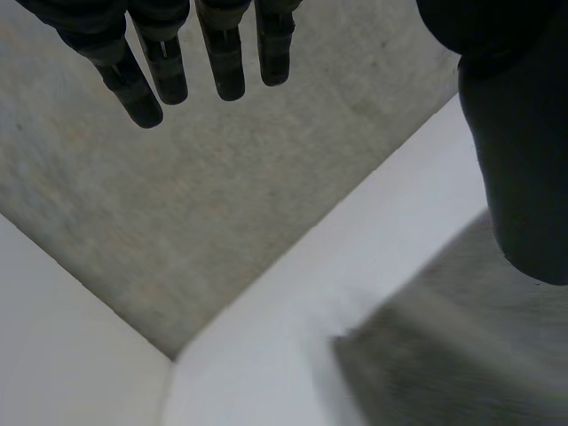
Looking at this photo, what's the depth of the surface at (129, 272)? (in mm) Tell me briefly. Estimated at 634 mm.
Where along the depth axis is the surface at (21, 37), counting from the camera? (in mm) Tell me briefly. Close to 552 mm.
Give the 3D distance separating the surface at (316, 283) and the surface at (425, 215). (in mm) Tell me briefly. My estimate is 167 mm.
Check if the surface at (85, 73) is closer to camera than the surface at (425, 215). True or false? False.
